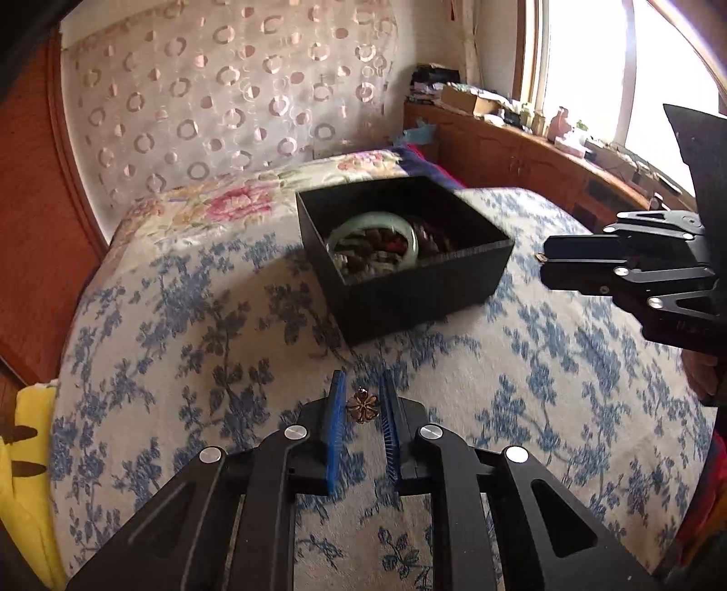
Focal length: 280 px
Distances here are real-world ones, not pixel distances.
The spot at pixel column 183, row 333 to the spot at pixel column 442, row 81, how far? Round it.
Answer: About 223 cm.
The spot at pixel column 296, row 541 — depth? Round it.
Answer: About 10 cm.
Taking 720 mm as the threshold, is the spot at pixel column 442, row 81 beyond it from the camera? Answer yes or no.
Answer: Yes.
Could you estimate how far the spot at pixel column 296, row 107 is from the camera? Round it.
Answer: About 152 cm.
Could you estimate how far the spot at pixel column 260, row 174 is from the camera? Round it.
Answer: About 111 cm.
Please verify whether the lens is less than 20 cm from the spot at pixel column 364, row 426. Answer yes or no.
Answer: Yes.
